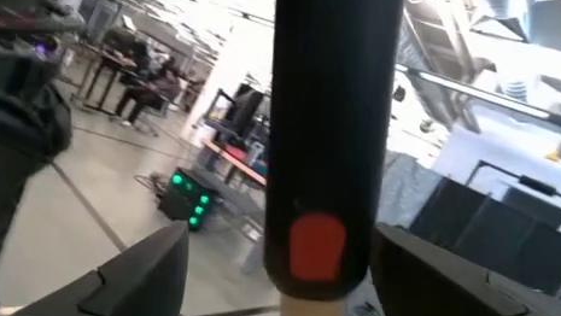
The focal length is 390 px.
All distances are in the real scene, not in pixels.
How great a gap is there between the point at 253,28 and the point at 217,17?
50.7 centimetres

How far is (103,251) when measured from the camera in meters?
2.587

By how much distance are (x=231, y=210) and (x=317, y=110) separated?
389.2 cm

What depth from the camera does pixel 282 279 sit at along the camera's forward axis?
0.316ft

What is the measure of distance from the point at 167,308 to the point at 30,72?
289 millimetres

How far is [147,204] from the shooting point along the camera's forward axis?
3.703 meters

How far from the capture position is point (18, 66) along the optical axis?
0.900 feet

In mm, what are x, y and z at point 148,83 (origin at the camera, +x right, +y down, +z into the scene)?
(-1838, -1034, 5351)

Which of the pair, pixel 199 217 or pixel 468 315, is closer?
pixel 468 315

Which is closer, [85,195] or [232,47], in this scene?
[85,195]

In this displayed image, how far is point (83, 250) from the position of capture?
2486mm

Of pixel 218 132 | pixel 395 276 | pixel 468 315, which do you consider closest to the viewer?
pixel 468 315

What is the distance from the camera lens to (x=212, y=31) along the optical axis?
198.44 inches

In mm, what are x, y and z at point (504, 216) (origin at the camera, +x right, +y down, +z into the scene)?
(2013, 532, 3693)

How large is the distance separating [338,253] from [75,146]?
466.8 centimetres

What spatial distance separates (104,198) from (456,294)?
3.634 meters

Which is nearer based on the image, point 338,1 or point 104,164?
point 338,1

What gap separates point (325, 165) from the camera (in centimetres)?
8.8

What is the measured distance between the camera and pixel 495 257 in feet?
11.843

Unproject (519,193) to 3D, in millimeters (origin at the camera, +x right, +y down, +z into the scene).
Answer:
(2132, 324, 3691)

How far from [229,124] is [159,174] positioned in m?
1.036

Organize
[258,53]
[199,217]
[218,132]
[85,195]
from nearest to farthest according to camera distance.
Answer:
[85,195] → [199,217] → [218,132] → [258,53]

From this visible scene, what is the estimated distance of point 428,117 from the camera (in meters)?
4.594
